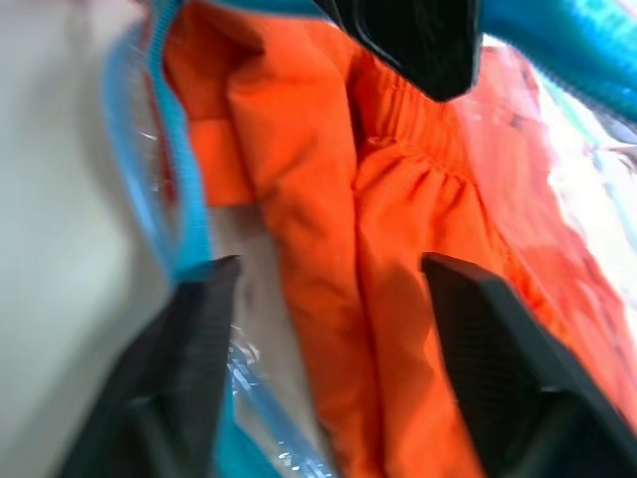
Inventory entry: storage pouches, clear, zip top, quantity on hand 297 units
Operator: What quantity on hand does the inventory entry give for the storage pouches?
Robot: The entry gives 297 units on hand.
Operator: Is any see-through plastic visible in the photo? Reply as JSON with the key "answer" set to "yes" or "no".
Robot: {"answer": "yes"}
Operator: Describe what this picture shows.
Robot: A close-up from a gripper camera shows bright orange gathered fabric beside clear plastic with blue edging, with dark gripper fingers at the bottom.
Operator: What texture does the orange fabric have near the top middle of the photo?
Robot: It is gathered into small puckered folds.
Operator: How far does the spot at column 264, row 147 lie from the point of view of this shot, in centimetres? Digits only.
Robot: 10.7
